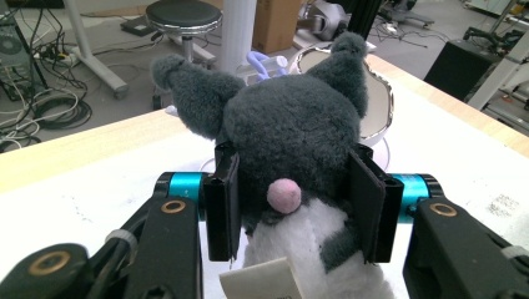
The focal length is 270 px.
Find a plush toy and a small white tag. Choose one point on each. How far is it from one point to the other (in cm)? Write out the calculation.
Plush toy: pixel (287, 118), depth: about 8.6 cm
Small white tag: pixel (265, 280), depth: about 6.7 cm
Difference in the image plane: about 4.3 cm
Depth difference = 8.6 - 6.7 = 1.9 cm
Distance = sqrt(difference in the image plane^2 + depth difference^2) = sqrt(4.3^2 + 1.9^2) = 4.7 cm
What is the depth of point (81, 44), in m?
1.467
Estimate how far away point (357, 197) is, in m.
0.083
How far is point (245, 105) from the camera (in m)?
0.089
